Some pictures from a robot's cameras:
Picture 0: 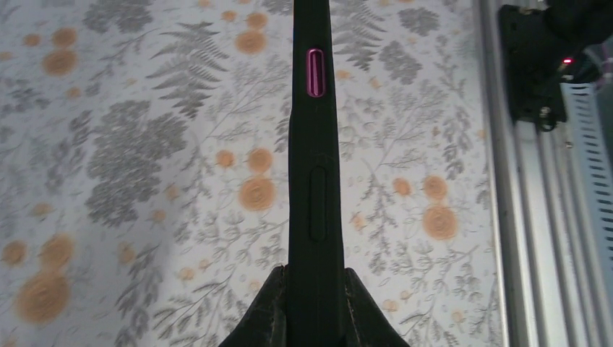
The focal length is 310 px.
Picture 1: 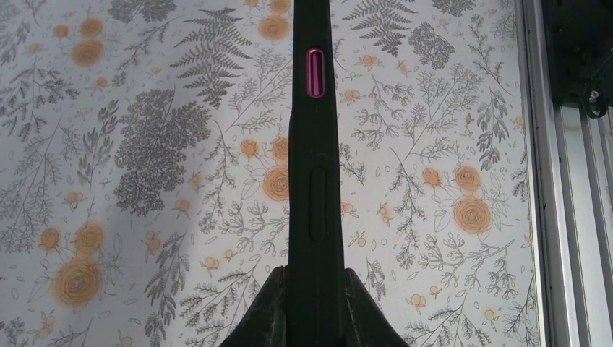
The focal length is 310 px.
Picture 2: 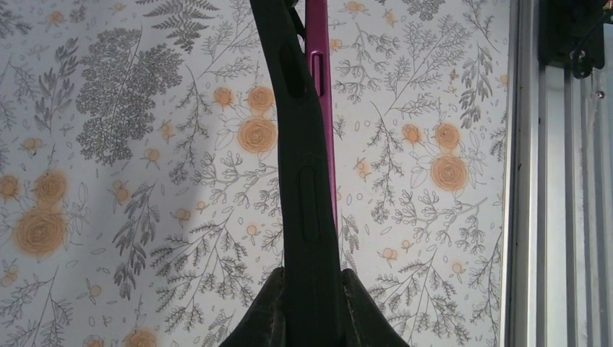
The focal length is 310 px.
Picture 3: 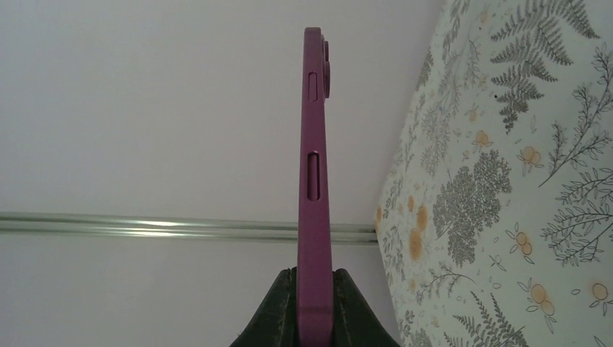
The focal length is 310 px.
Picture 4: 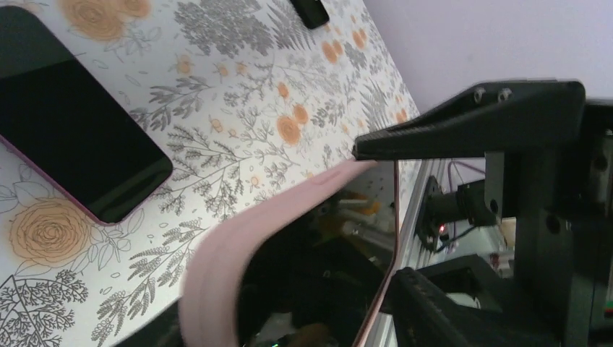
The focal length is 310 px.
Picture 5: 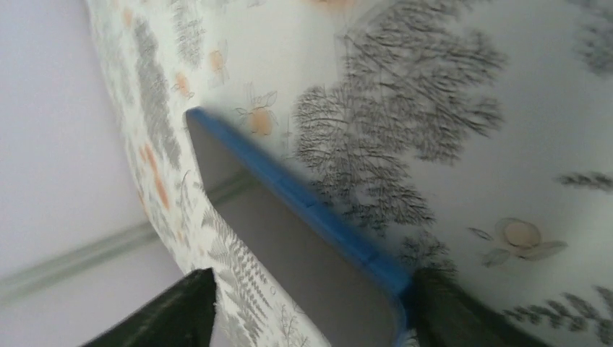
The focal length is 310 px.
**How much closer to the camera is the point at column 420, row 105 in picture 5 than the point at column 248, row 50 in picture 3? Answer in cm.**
32.1 centimetres

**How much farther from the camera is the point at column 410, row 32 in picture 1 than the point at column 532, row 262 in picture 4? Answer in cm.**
26.5 centimetres

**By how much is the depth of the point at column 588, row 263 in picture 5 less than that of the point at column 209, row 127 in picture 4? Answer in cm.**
24.2 centimetres

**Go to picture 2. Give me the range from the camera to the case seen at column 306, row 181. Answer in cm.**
roughly 7.5 centimetres

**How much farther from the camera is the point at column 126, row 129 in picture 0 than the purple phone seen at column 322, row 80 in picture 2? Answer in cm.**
26.9 centimetres

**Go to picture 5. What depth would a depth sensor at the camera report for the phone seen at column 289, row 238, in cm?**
roughly 13.4 centimetres

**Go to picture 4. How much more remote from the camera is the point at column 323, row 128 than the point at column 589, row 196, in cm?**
roughly 33.2 centimetres

